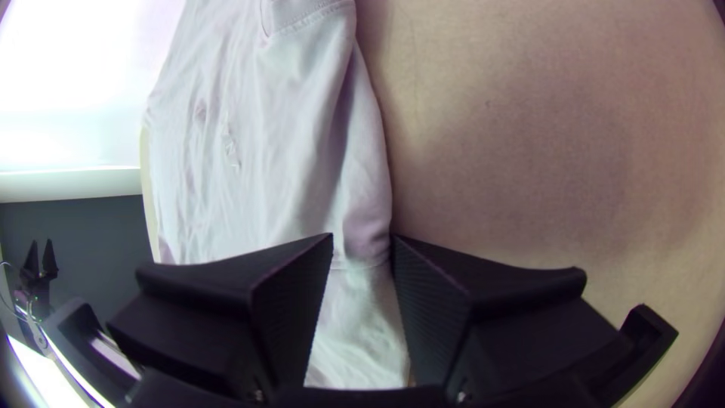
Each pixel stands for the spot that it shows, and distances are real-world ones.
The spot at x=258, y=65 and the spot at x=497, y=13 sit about 14.2 centimeters from each other.
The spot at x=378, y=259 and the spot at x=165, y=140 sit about 44.7 centimeters from each other.
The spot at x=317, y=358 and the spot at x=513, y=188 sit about 16.0 centimeters from each other.
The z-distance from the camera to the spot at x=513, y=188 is 8.4 centimeters.
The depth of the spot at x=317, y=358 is 14.2 centimeters.
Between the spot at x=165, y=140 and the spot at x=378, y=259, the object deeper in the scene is the spot at x=165, y=140.
